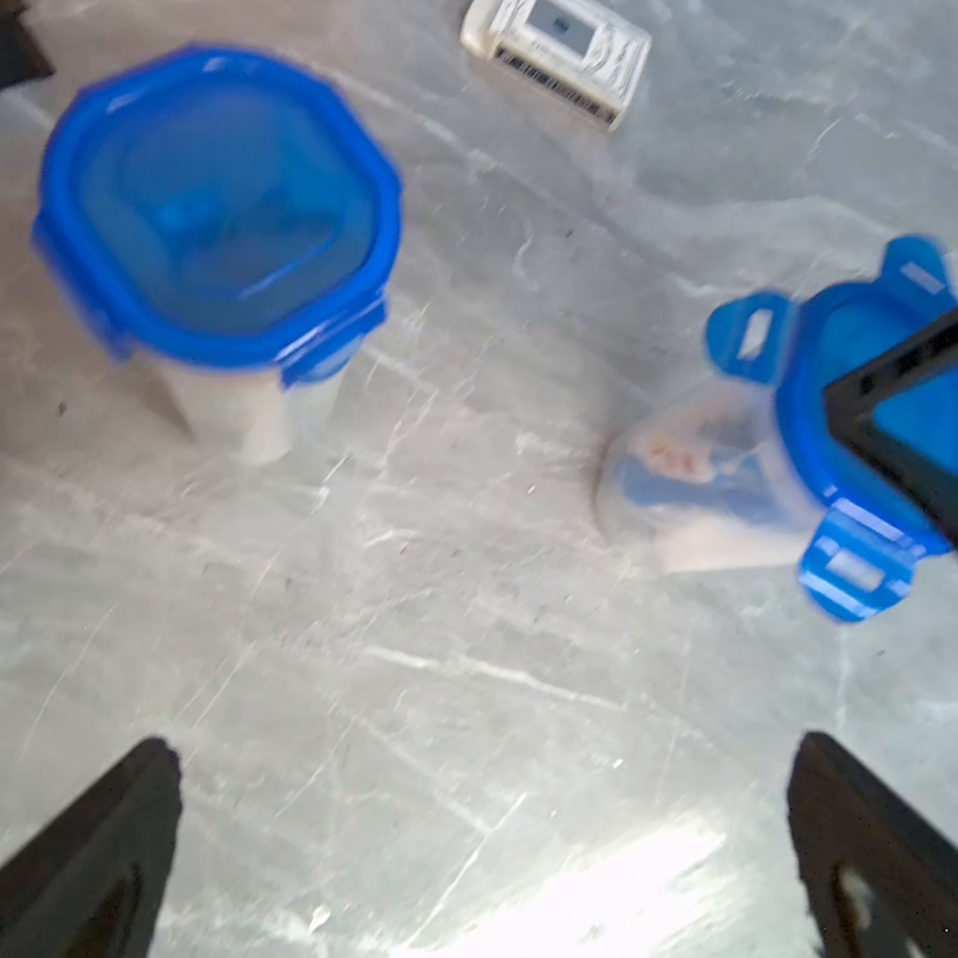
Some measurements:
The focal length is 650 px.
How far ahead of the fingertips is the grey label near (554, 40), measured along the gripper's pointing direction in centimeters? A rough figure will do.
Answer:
It's 37 cm.
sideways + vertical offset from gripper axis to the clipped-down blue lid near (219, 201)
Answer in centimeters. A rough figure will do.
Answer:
Shift 7 cm left and 6 cm up.
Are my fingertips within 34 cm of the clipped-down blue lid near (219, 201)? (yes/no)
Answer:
Yes.
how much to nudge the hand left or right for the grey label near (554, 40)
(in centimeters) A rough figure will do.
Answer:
It's 4 cm right.
